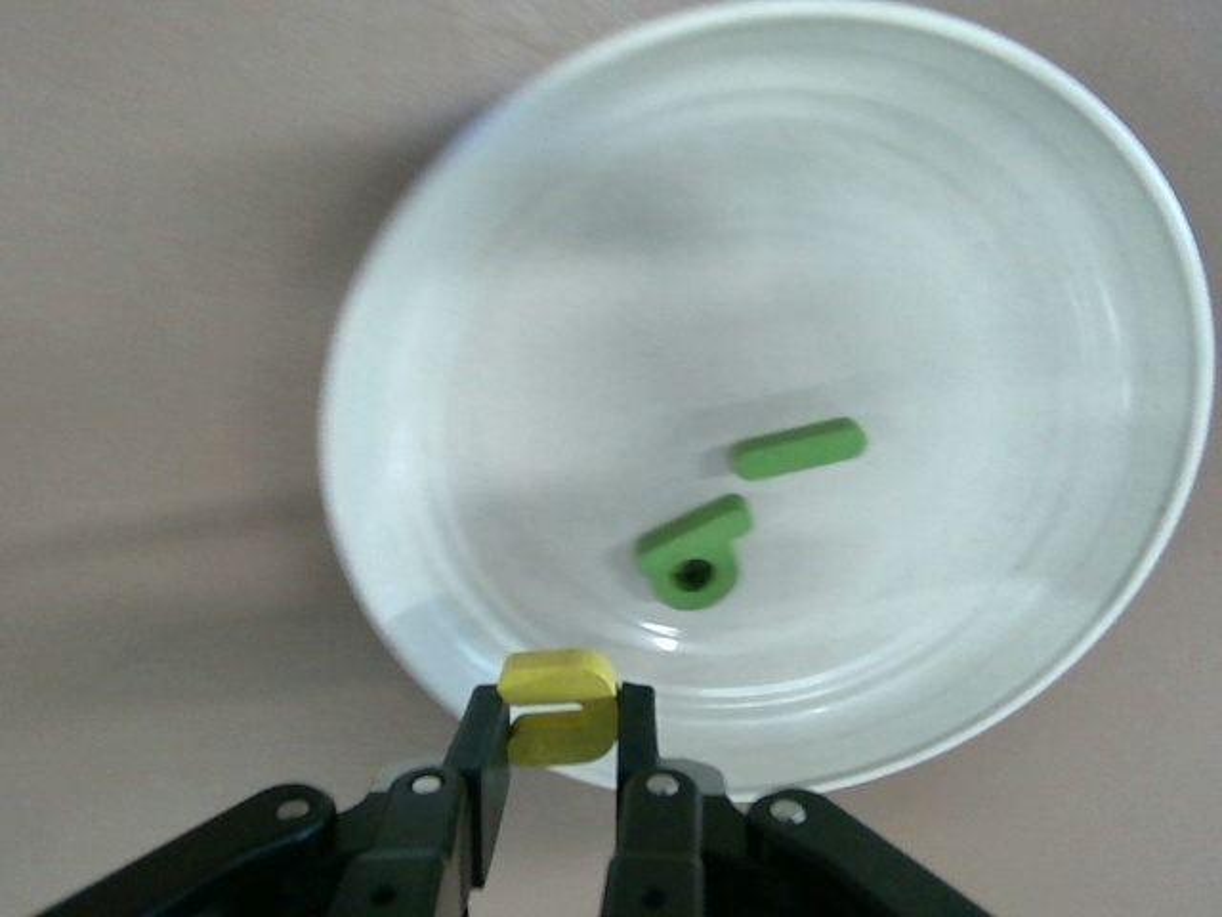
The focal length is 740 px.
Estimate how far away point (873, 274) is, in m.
0.169
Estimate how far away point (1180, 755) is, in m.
0.241
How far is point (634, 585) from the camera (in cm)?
20.4
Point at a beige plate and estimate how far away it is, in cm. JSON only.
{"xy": [917, 230], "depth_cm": 16.4}
